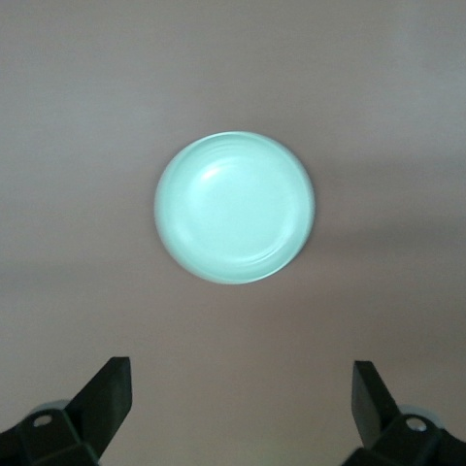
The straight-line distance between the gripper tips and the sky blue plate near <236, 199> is 36.1 cm.
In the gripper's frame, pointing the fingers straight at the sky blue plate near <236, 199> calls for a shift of 3.0 cm left and 8.2 cm up.
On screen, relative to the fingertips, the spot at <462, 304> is higher.
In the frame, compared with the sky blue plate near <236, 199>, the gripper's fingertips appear lower.
